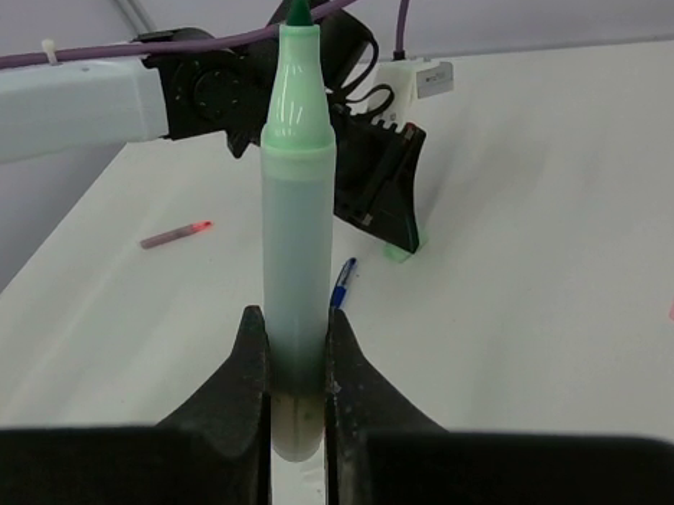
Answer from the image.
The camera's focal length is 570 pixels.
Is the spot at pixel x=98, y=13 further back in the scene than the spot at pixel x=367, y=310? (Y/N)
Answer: Y
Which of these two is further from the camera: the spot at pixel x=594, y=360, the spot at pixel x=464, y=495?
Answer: spot at pixel x=594, y=360
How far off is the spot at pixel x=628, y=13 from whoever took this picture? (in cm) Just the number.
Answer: 64.5
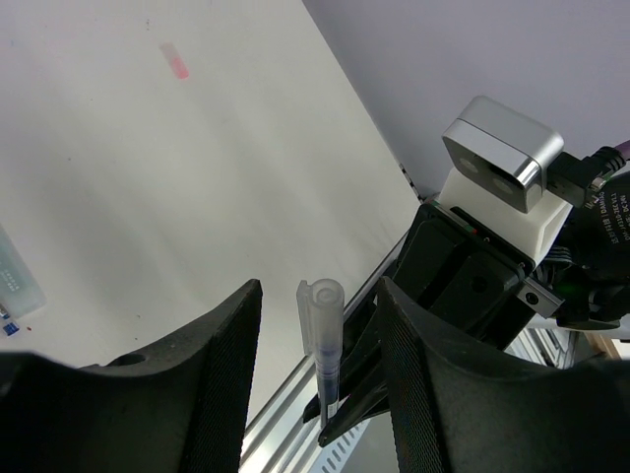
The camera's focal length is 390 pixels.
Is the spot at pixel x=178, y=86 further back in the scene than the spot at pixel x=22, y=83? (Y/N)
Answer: Y
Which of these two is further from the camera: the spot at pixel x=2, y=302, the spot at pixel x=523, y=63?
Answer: spot at pixel x=523, y=63
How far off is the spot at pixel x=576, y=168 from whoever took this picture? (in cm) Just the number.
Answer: 14.7
